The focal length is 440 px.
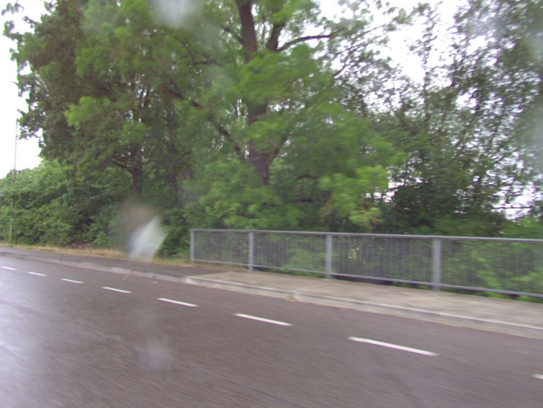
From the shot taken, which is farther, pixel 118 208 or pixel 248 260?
pixel 118 208

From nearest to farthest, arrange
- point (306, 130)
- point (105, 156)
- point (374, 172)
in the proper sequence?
point (374, 172), point (306, 130), point (105, 156)

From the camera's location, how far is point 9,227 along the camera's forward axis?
23546 mm

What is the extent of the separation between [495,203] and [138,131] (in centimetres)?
1072

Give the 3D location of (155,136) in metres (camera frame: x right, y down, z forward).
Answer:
(-4.31, -2.46, 16.43)

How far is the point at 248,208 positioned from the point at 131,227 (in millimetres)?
7280

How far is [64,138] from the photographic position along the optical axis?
18.5 meters

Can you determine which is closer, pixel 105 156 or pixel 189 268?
pixel 189 268

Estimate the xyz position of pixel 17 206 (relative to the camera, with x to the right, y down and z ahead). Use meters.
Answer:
(-12.94, 0.12, 22.28)

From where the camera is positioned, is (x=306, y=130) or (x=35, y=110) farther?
(x=35, y=110)

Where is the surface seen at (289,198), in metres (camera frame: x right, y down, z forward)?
(0.51, -0.14, 12.84)

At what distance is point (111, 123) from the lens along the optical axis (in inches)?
616

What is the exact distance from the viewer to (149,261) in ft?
44.7

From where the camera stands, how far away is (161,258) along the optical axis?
15026 millimetres

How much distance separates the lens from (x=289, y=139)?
11.7m

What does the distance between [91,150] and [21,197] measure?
12.3 m

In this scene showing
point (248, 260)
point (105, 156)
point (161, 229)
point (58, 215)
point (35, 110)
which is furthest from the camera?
point (58, 215)

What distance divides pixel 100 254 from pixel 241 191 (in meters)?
6.18

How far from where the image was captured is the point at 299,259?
10972mm

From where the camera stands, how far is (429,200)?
16.4m

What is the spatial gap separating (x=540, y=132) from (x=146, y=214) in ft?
42.8

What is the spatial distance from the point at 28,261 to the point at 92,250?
9.84ft

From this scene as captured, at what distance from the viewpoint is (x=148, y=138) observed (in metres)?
15.8
